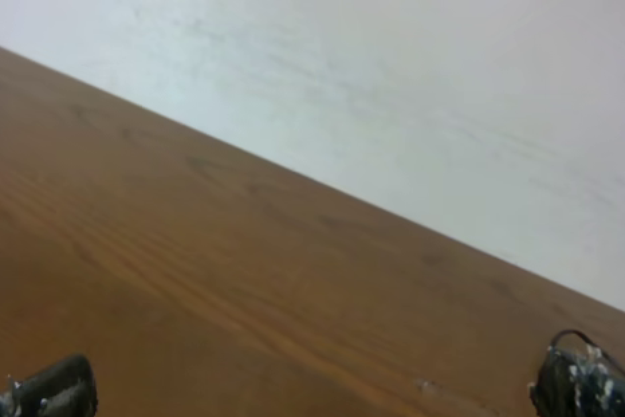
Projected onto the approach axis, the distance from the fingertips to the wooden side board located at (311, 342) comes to 22.0 cm.
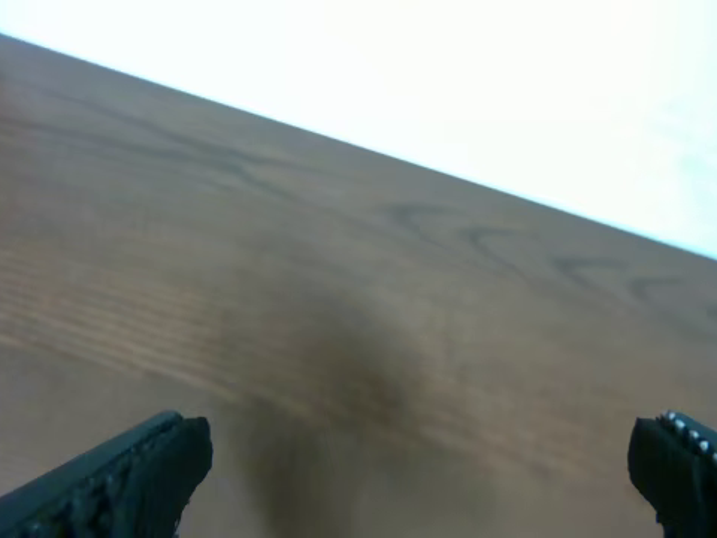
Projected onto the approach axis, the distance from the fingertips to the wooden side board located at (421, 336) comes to 29.5 cm.
